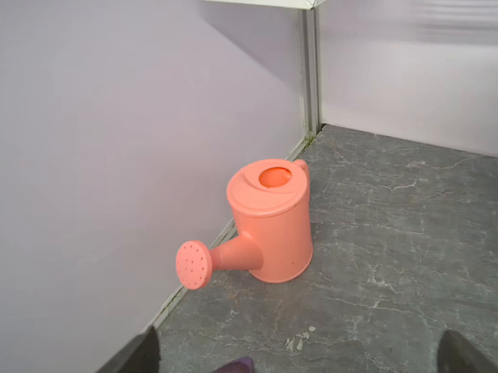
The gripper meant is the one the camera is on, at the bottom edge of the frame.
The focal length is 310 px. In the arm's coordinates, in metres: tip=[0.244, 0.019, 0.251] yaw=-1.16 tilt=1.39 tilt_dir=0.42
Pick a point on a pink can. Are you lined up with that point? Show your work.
Pink can: at (272, 220)
Spot straight below the gripper: below the image
Error right in the image ≈ -0.023 m
Error up in the image ≈ 0.198 m
Image right, in the arm's axes = (cos(yaw), sin(yaw)) = (cos(-1.16), sin(-1.16)) = (0.399, -0.917)
Image up, in the arm's axes = (-sin(yaw), cos(yaw)) = (0.917, 0.399)
Move = error right × image right + error up × image up = -0.023 × (0.399, -0.917) + 0.198 × (0.917, 0.399) = (0.172, 0.100) m
Goal = tip + move = (0.244, 0.019) + (0.172, 0.100) = (0.416, 0.119) m
Length of the move = √(0.172² + 0.100²) = 0.199 m
Lined up (within 0.02 m)? 0.199 ≥ 0.02, so no
